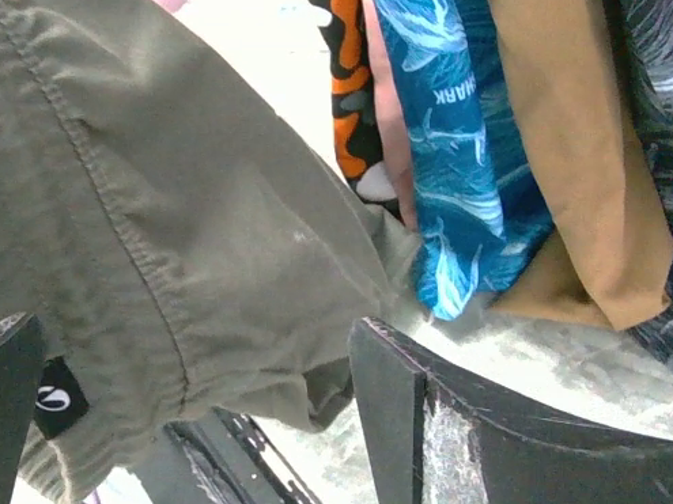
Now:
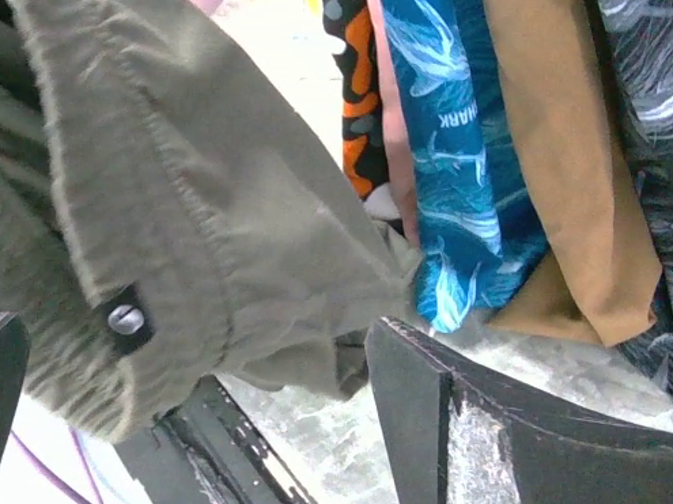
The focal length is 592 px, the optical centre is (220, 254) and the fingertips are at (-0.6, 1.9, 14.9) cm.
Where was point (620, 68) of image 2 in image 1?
[634, 33]
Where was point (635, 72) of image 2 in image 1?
[651, 37]
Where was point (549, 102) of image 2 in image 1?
[554, 73]
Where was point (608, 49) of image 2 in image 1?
[620, 12]
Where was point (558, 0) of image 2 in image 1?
out of view
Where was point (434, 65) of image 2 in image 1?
[427, 37]
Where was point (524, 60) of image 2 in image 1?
[525, 27]
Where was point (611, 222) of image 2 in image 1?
[622, 201]
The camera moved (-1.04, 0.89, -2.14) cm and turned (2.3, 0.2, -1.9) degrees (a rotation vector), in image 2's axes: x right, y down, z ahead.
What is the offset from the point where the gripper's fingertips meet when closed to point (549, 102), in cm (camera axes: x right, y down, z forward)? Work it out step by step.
Same point in image 1: (554, 73)
Lens distortion: small
Without the rotation = (554, 73) rotated by (-2.3, -0.2, 1.9) degrees = (553, 110)
Parallax in y = 110 - 102 = 8 px, too small to triangulate
Estimated depth ≈ 27.7 cm
Right of the camera ≈ 15.6 cm
Down from the camera ≈ -7.2 cm
Offset = (right, down, depth) - fingertips = (15.6, -7.2, 27.7) - (-0.6, 1.9, 14.9) = (16.2, -9.1, 12.8) cm
Between the fingers? no
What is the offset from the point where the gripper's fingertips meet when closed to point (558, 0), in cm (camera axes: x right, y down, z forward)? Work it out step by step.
Same point in image 1: out of view, so can't triangulate
Estimated depth ≈ 24.4 cm
Right of the camera ≈ 14.1 cm
Down from the camera ≈ -10.6 cm
Offset = (right, down, depth) - fingertips = (14.1, -10.6, 24.4) - (-0.6, 1.9, 14.9) = (14.7, -12.5, 9.5) cm
Between the fingers? no
